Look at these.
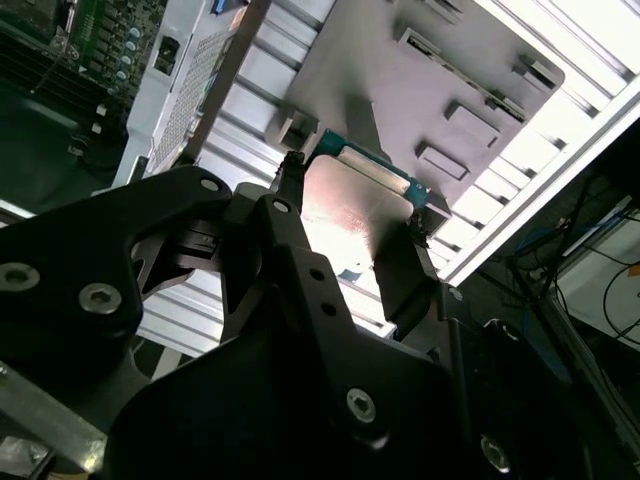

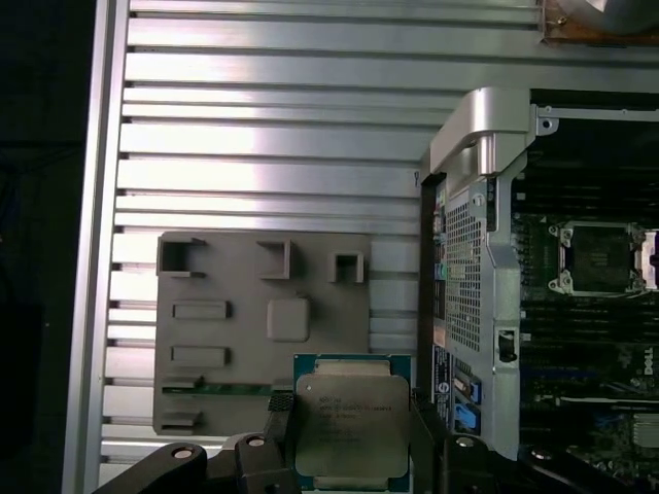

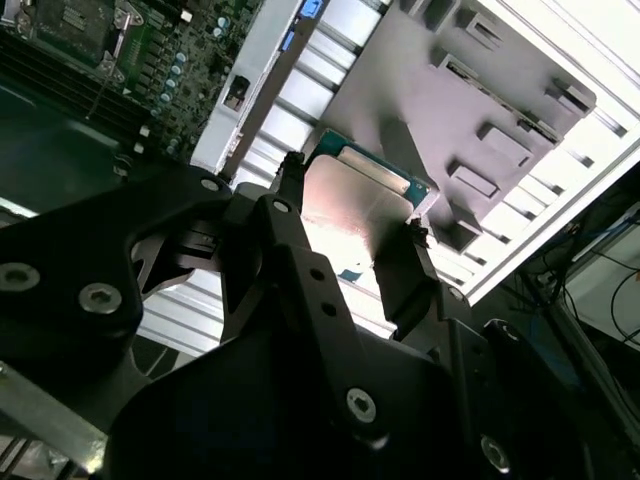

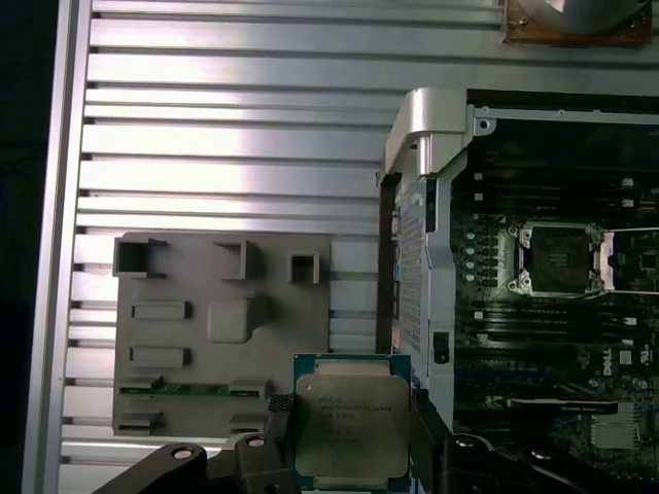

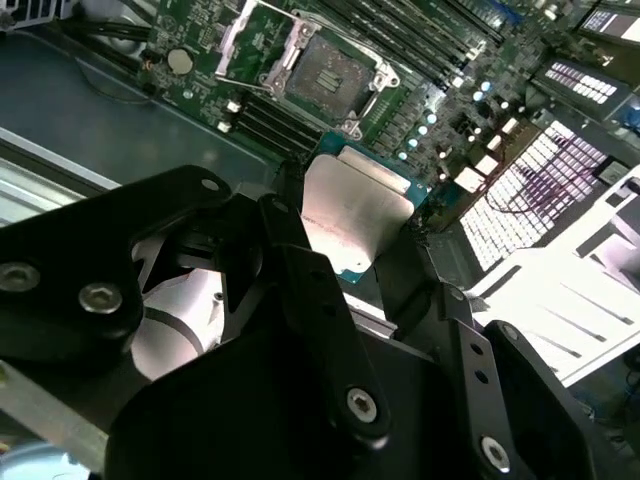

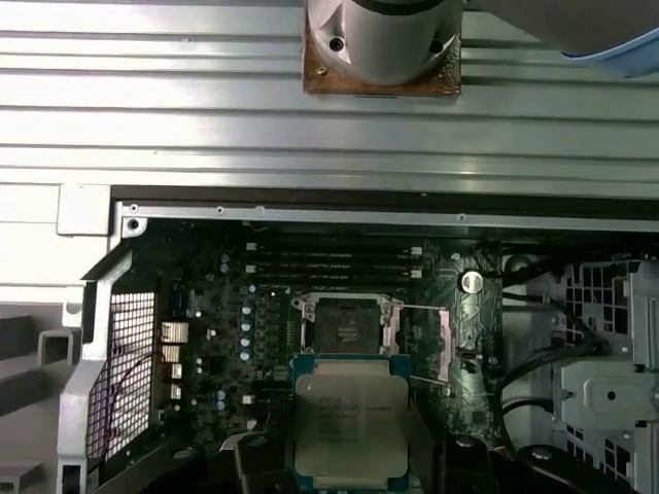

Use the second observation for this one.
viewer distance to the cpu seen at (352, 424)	15 cm.
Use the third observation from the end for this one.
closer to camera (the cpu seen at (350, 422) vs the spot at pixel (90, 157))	The cpu seen at (350, 422).
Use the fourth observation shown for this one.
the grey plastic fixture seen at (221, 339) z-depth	28 cm.
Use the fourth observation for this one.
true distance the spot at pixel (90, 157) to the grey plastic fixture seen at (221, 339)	29 cm.
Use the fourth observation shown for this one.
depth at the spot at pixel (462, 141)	27 cm.
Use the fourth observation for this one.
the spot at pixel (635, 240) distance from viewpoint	41 cm.
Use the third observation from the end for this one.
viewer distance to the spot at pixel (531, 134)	30 cm.
